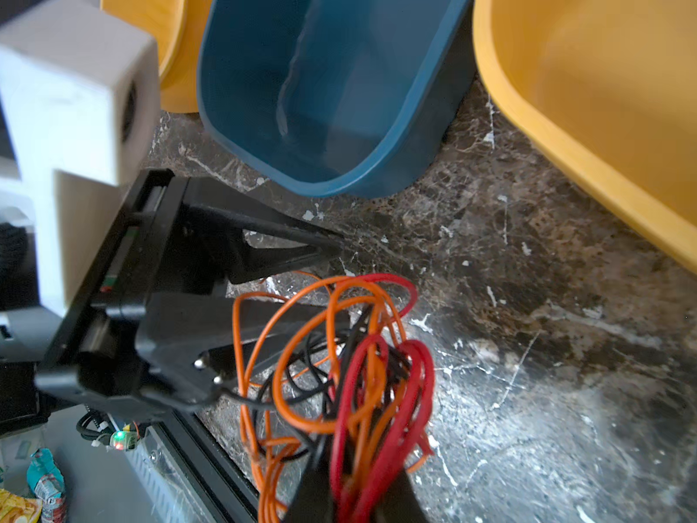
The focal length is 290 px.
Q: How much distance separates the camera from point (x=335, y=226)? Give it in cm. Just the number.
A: 20.7
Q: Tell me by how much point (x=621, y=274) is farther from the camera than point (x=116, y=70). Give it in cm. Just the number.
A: 4.8
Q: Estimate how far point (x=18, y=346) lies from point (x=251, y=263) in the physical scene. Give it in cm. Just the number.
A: 9.9
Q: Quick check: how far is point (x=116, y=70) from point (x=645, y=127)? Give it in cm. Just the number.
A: 18.6
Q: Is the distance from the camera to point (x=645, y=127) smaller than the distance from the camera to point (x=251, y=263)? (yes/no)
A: yes
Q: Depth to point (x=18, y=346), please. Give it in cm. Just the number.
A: 12.2
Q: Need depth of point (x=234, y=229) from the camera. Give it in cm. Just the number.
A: 15.6
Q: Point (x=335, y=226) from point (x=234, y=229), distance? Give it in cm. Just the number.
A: 7.3
